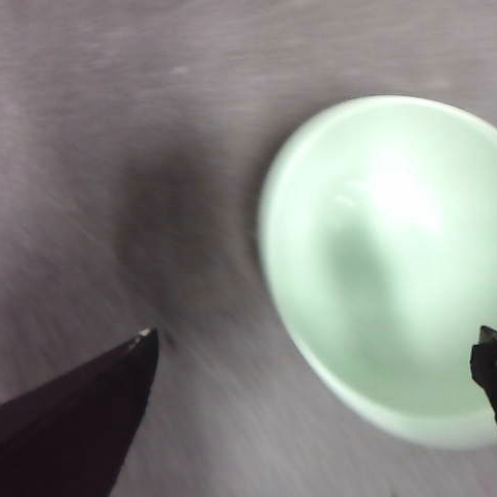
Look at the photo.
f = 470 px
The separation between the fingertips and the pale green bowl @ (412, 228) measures 5.5 in.
